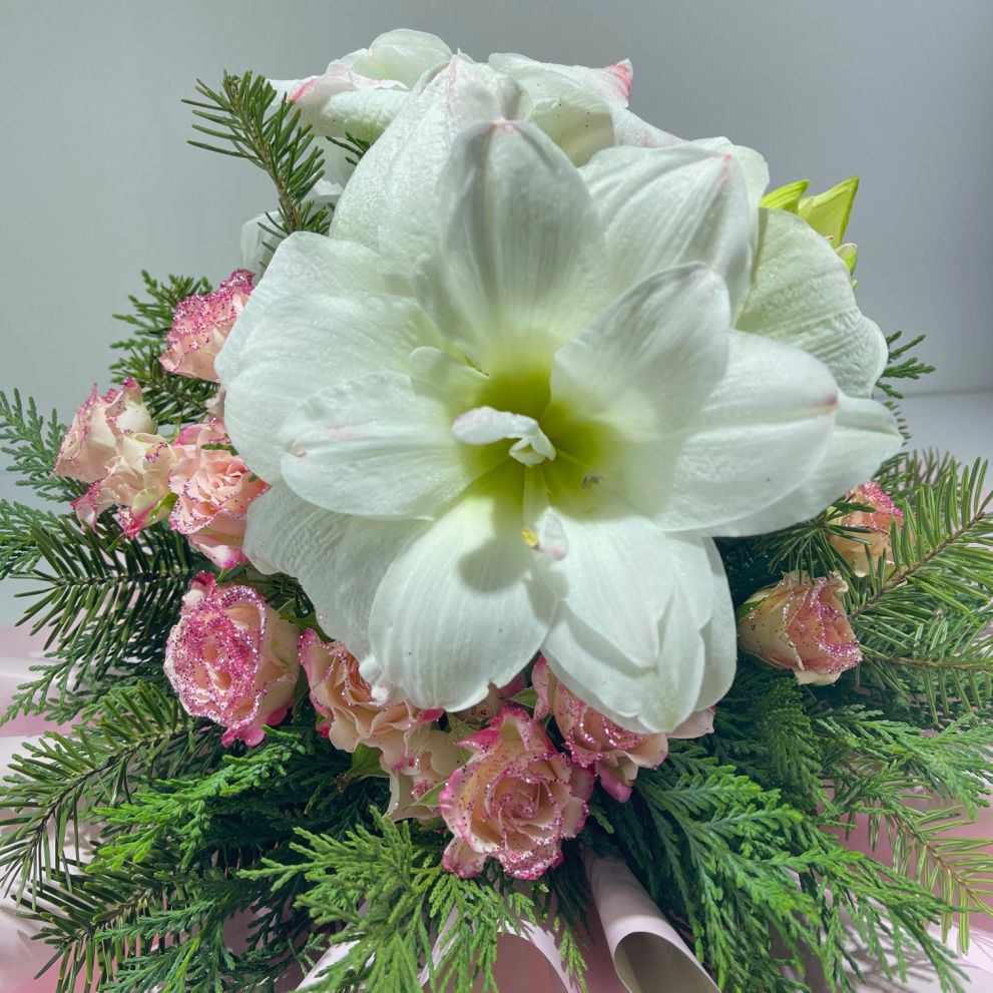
The white petal at (511, 250) lies at a distance from the evergreen sprig at (266, 144) of about 13 cm.
In reality, the white amaryllis flower at (543, 406) is 17 cm wide.
The range from the camera to the peach-colored rose at (605, 735) is 37 cm.
The evergreen sprig at (266, 144) is at a depth of 42 cm.
